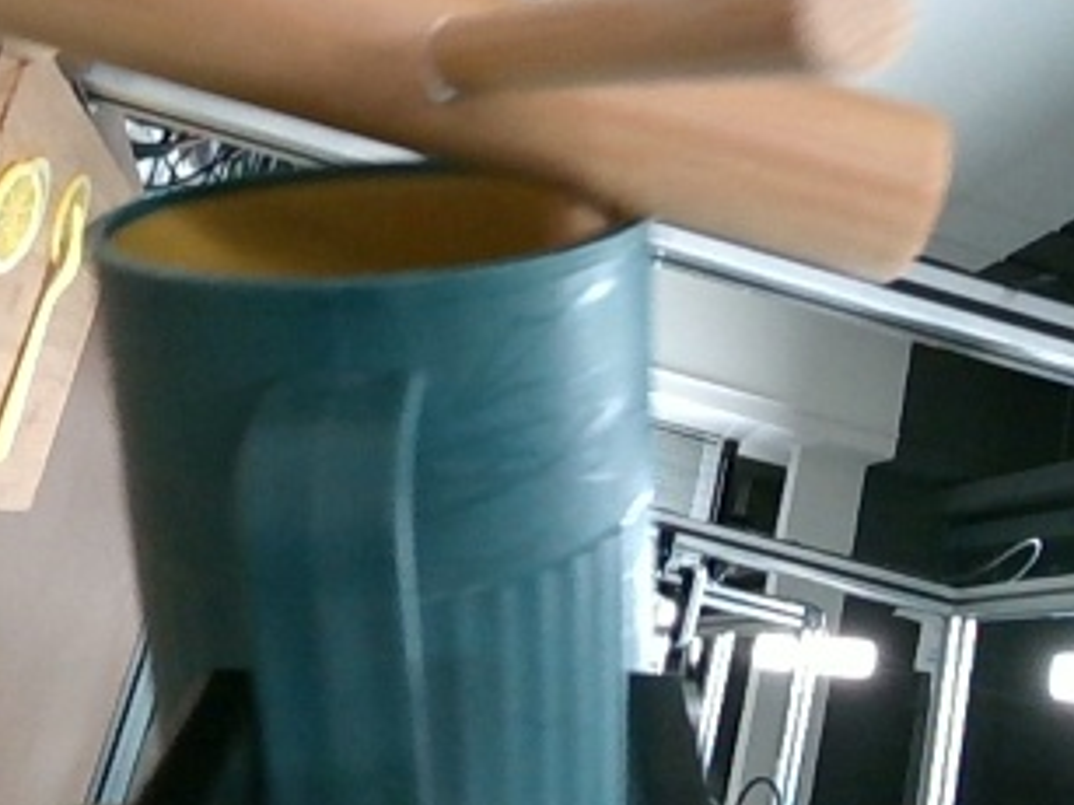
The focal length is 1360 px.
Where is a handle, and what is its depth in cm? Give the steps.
Position in the image: (323, 474)
Edge pixels: (259, 698), (424, 693)
Apparent size = √((424 - 259)² + (698 - 693)²) = 165 px
Actual size ≈ 1.7 cm
Depth = focal length × actual size / apparent size = 1360 × 1.7 / 165 = 14.0 cm
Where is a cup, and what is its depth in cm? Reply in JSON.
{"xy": [376, 369], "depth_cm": 15.0}
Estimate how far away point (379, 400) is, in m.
0.146
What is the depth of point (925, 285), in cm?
84.3
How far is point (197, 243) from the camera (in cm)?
19.9
